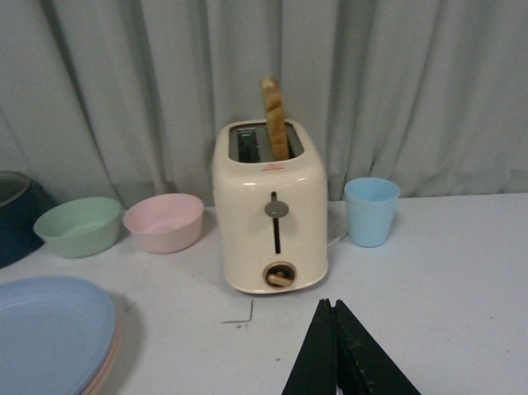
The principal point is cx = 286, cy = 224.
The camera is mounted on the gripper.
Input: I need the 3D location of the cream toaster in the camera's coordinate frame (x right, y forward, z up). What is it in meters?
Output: [-0.016, 0.375, 0.023]
